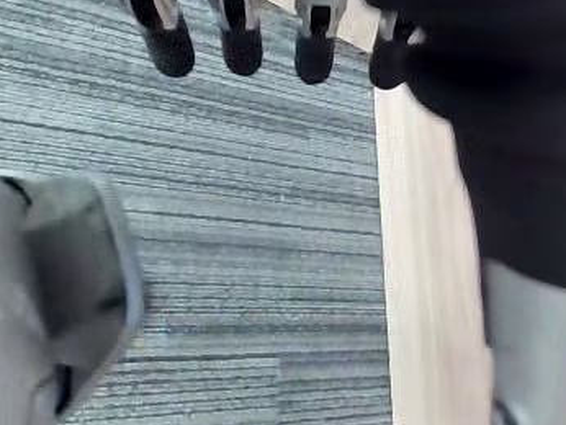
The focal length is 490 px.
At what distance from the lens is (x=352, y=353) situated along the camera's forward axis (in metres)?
0.475

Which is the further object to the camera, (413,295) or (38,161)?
(413,295)

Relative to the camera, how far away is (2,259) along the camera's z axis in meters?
0.066

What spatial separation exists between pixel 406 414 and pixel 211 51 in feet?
1.269

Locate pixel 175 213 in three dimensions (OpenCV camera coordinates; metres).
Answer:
(-0.091, -0.001, 0.432)

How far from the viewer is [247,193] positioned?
46.2 cm

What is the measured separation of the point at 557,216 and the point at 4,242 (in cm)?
6.6

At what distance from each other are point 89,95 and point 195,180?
113 millimetres

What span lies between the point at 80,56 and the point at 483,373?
1.499ft

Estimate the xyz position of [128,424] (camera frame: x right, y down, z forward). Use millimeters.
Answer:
(-112, 154, 388)

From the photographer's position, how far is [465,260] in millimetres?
479

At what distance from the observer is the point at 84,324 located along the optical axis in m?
0.078

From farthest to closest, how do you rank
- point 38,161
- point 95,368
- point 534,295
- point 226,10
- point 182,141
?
1. point 182,141
2. point 38,161
3. point 226,10
4. point 95,368
5. point 534,295

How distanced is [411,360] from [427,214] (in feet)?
0.445

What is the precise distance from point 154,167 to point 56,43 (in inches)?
5.19

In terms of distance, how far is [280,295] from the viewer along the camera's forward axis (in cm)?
45.6

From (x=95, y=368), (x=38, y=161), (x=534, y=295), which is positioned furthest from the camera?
(x=38, y=161)

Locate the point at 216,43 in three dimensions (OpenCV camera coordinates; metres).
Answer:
(-0.066, -0.168, 0.481)

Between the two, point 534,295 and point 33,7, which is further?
point 33,7

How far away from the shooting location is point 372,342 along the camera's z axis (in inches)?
19.12

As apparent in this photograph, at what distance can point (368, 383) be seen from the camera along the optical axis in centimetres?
47.5

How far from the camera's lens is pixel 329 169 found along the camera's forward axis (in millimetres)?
506

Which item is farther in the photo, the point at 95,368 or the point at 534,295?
the point at 95,368
